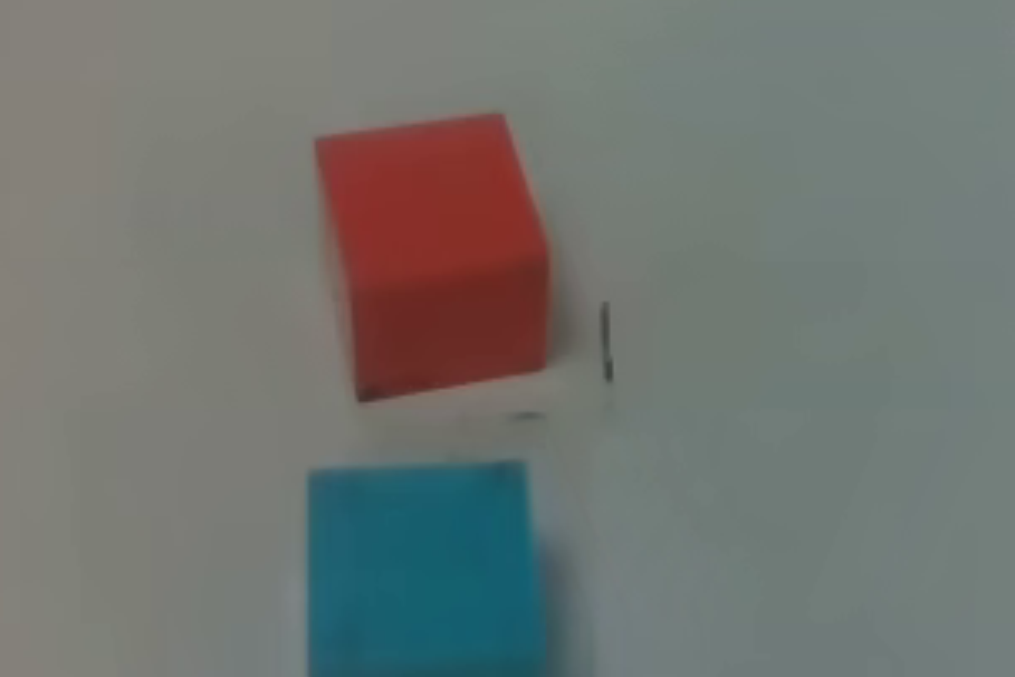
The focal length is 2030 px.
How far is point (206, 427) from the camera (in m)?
0.417
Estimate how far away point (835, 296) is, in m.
0.461
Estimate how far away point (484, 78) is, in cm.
48.8
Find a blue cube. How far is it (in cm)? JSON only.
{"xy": [420, 558], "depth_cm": 36.3}
